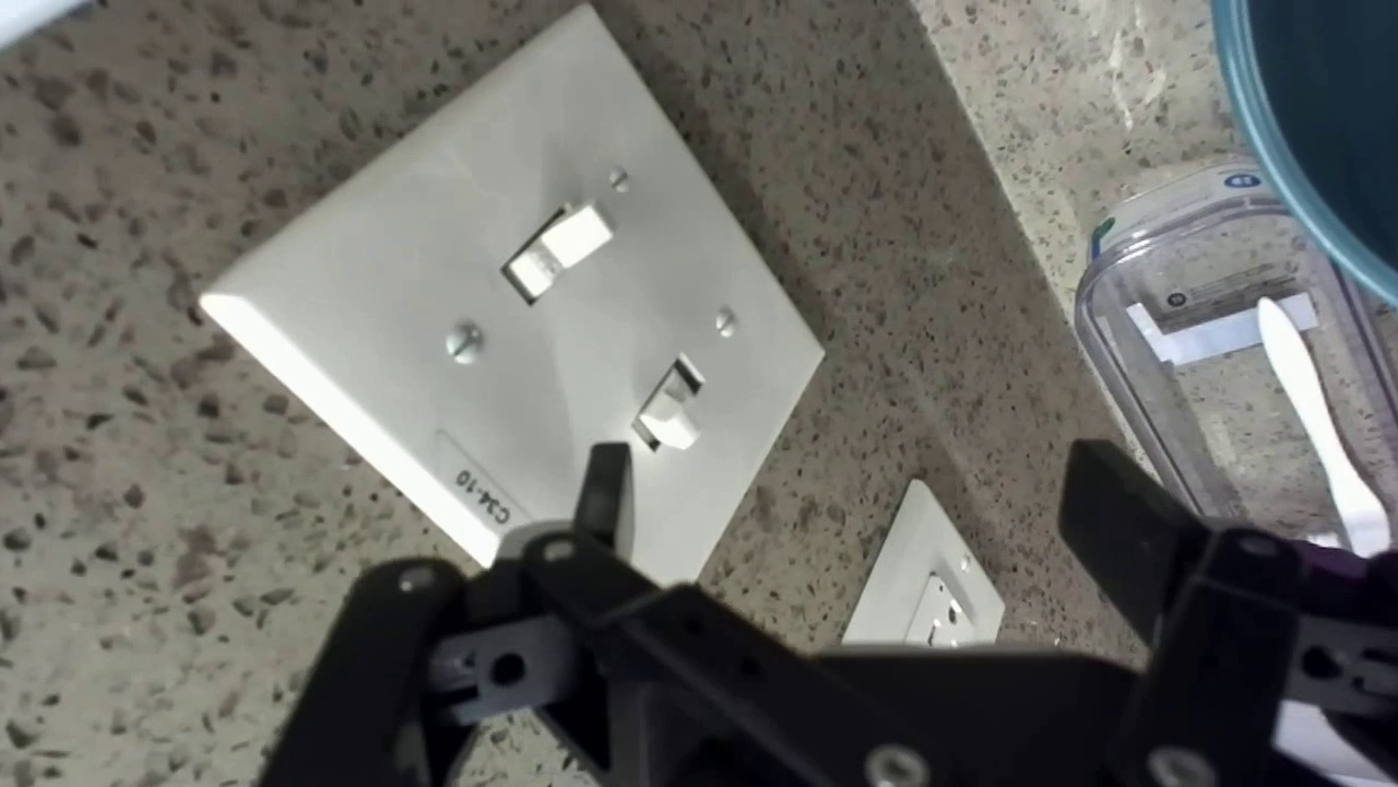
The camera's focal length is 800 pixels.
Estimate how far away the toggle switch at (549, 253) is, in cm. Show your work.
Real size ≈ 2.4 cm
Opposite edges: (513, 283), (601, 211)
Apparent size = √((601 - 513)² + (283 - 211)²) = 114 px
Depth = focal length · real size / apparent size = 800 · 2.4 / 114 = 16.8 cm
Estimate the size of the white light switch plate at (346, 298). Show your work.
Real size ≈ 11.5 cm
Opposite edges: (390, 148), (702, 564)
Apparent size = √((702 - 390)² + (564 - 148)²) = 520 px
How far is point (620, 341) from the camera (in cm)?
18.6
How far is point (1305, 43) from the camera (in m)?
0.179
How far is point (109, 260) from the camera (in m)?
0.123
